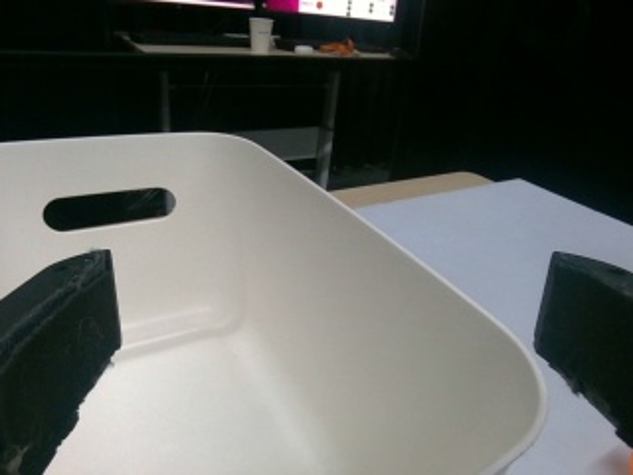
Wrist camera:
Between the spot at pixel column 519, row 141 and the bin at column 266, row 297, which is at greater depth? The spot at pixel column 519, row 141.
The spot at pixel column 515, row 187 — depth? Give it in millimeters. About 690 millimeters.
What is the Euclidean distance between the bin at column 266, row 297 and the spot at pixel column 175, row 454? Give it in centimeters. About 11.3 centimeters.
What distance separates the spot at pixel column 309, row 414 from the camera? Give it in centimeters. About 27.1 centimeters.
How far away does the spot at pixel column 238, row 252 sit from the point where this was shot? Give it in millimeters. About 327 millimeters.
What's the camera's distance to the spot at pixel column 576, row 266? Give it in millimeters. About 83 millimeters.
